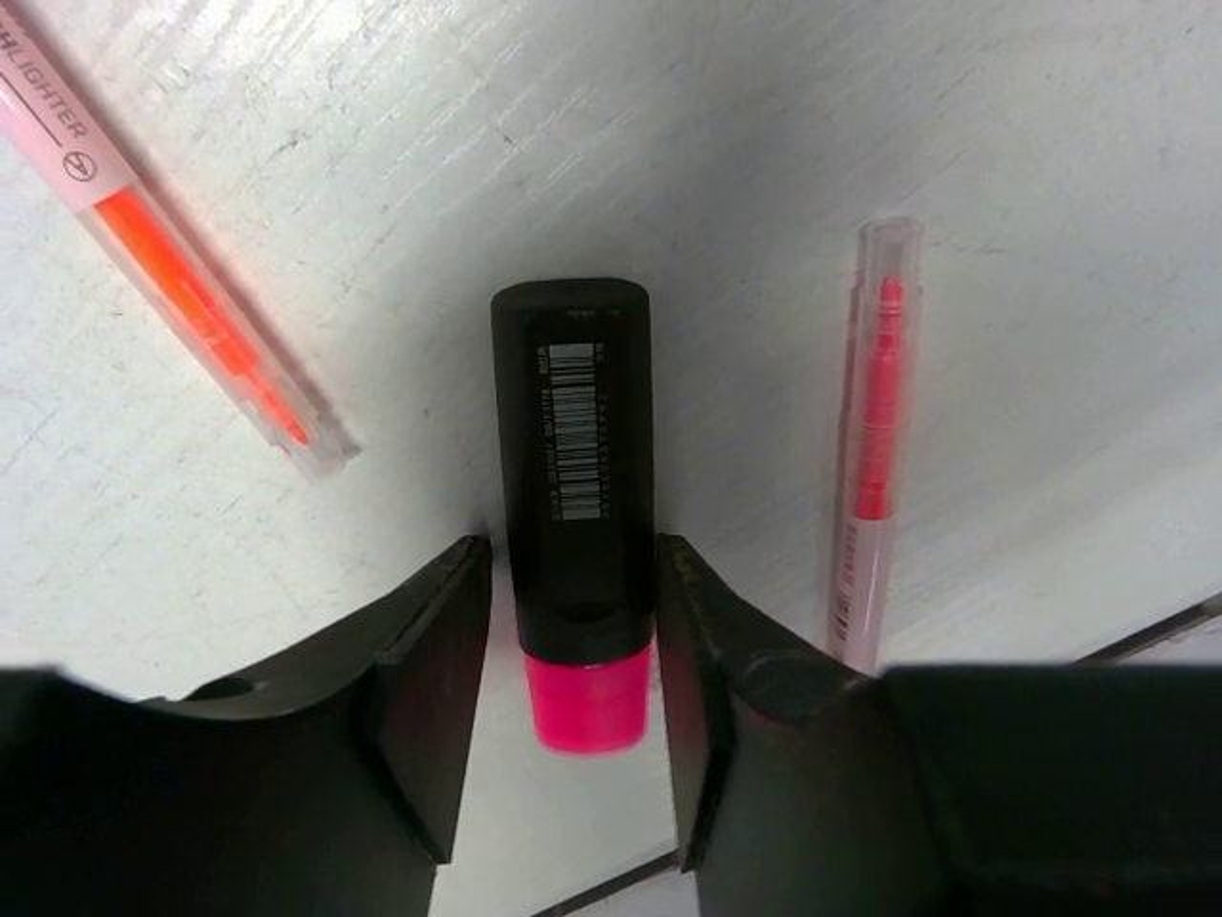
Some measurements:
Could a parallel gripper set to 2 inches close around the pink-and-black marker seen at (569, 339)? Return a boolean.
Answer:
True
